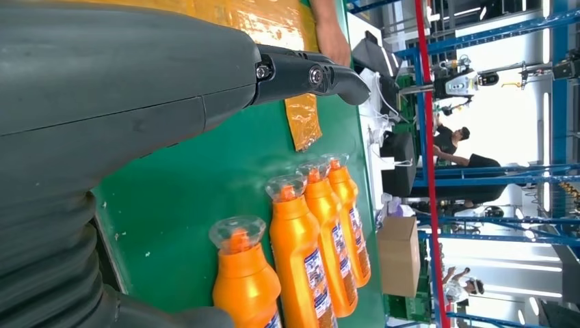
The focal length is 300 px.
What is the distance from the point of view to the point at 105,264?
247 mm
